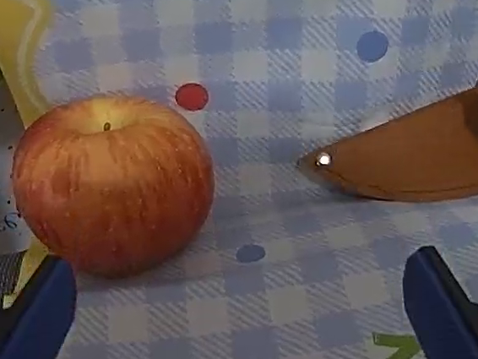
(1) Someone behind the camera has a finger on the brown leather sheath. Should I tell them to slide it right or left to reach the red apple?
A: left
B: right
Solution: A
(2) Which is horizontally closer to the right edge of the image, the red apple or the brown leather sheath?
A: the brown leather sheath
B: the red apple
Solution: A
